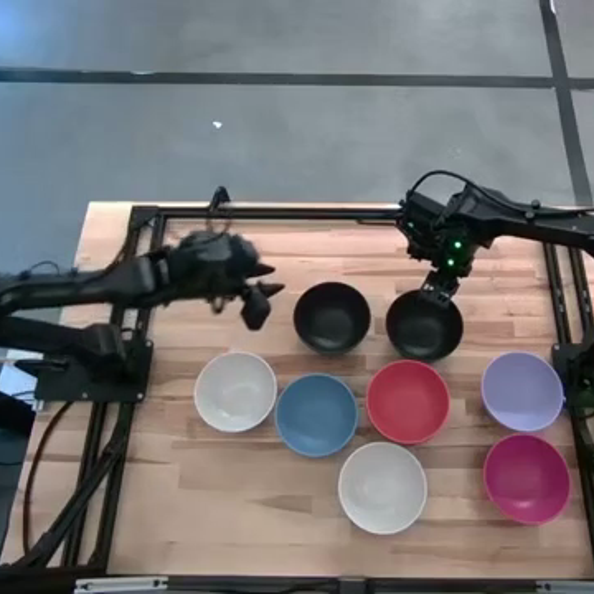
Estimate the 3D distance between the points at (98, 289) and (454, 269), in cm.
57.2
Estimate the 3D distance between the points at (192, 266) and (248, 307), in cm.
12.6
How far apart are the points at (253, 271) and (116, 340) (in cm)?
26.9
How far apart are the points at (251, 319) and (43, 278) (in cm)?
30.7
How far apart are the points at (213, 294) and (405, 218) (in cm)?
34.1
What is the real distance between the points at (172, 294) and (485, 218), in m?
0.48
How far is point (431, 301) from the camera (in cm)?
91.4
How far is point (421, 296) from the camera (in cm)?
91.8
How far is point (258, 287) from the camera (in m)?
0.90
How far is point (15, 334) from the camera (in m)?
0.76
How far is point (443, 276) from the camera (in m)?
0.94
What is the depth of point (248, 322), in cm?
87.7
